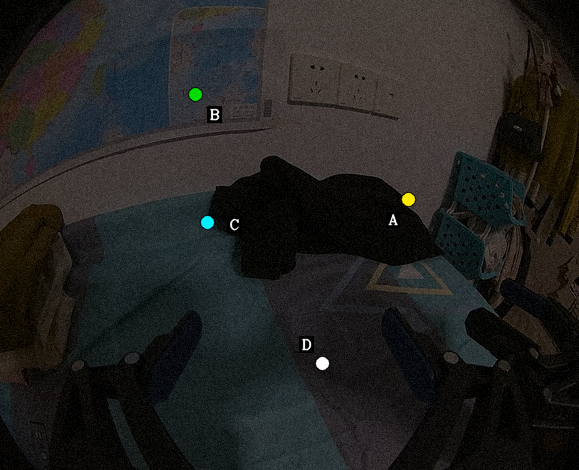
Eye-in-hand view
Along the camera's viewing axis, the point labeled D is 0.197 m out.
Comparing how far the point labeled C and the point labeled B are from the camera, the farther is the point labeled C.
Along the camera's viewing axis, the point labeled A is 0.545 m out.
